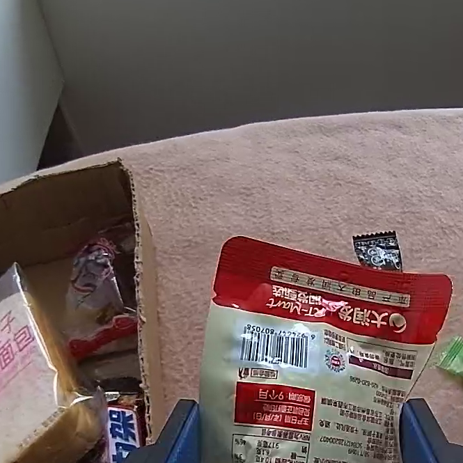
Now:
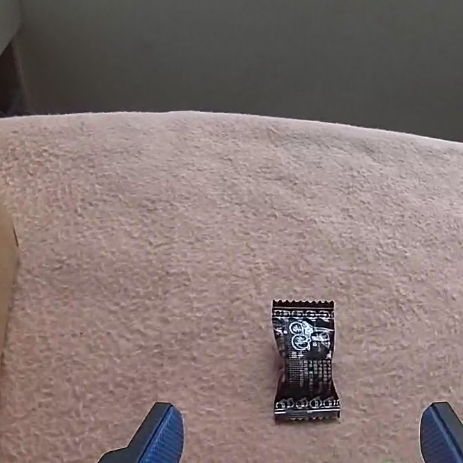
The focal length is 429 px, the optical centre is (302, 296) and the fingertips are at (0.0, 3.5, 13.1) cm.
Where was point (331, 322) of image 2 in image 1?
[397, 246]
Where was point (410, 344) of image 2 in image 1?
[457, 255]
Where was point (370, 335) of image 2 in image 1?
[426, 253]
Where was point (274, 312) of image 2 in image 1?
[355, 245]
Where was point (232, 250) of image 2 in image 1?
[315, 212]
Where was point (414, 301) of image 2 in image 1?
[454, 225]
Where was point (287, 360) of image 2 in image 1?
[371, 272]
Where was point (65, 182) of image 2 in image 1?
[175, 187]
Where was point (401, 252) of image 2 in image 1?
[437, 194]
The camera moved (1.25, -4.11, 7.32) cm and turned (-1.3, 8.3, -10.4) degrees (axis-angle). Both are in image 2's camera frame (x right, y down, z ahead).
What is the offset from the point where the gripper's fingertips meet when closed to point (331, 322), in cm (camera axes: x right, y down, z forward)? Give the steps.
Match in image 1: (397, 246)
Lens distortion: small
Corrected for the turn = (397, 246) rotated by (1.3, -8.3, 10.4) degrees = (342, 249)
Disparity in y = 249 - 322 = -73 px
Pixels from centre = 249 - 296 = -47 px
Depth = (focal length * move down - pixels from centre * move ahead) / disparity = (429 * (-4.11) - (-47) * 7.32) / (-73) = (-1763.19 - (-344.04)) / (-73) = -1419.15 / (-73) = 19.4 cm
Right of the camera = (x - centre x) * depth / focal length = (331 - 302) * 19.4 / 429 = 1.3 cm
Down from the camera = (y - centre y) * depth / focal length = (322 - 296) * 19.4 / 429 = 1.2 cm
Offset = (right, down, depth) - fingertips = (1.3, 1.2, 19.4) - (0.0, 3.5, 13.1) = (1.3, -2.3, 6.3) cm
Between the fingers? no
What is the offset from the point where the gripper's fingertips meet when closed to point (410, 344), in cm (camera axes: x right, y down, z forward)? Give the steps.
Match in image 1: (457, 255)
Lens distortion: small
Corrected for the turn = (457, 255) rotated by (1.3, -8.3, 10.4) degrees = (396, 269)
Disparity in y = 269 - 344 = -75 px
Pixels from centre = 269 - 296 = -27 px
Depth = (focal length * move down - pixels from centre * move ahead) / disparity = (429 * (-4.11) - (-27) * 7.32) / (-75) = (-1763.19 - (-197.64)) / (-75) = -1565.55 / (-75) = 20.9 cm
Right of the camera ≈ 5.4 cm
Down from the camera ≈ 2.4 cm
Offset = (right, down, depth) - fingertips = (5.4, 2.4, 20.9) - (0.0, 3.5, 13.1) = (5.4, -1.1, 7.8) cm
Between the fingers? no
